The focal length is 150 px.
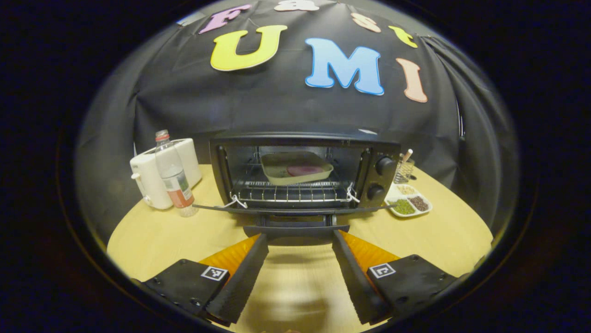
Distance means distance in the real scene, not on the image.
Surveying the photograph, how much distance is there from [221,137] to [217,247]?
23.8cm

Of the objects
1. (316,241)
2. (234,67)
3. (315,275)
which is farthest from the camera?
(234,67)

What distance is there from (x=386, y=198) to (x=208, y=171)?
2.164 feet

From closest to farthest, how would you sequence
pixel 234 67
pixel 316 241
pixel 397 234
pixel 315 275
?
pixel 316 241 → pixel 315 275 → pixel 397 234 → pixel 234 67

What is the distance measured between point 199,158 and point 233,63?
0.507 meters

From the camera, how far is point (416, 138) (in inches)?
22.20

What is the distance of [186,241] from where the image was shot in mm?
216

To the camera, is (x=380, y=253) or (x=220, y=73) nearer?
(x=380, y=253)

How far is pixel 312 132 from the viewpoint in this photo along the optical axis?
0.235 metres

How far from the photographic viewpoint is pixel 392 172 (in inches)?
9.56

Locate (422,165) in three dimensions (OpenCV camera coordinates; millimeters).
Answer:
(734, -14, 620)

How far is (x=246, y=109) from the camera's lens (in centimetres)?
52.0

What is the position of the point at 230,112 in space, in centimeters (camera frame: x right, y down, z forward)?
(-26.1, -24.8, 51.8)

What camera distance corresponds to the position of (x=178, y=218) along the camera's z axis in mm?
278

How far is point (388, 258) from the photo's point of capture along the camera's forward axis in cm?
7.0

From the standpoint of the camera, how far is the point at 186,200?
28.6cm

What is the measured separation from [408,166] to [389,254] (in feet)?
1.500

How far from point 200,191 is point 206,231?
20.1 centimetres

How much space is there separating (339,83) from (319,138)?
44.1 centimetres

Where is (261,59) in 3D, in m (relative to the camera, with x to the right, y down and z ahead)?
(-0.133, -0.479, 0.427)

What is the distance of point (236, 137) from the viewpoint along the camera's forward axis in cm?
22.1

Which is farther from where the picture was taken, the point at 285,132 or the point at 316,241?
the point at 285,132

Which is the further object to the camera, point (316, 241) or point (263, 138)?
point (263, 138)
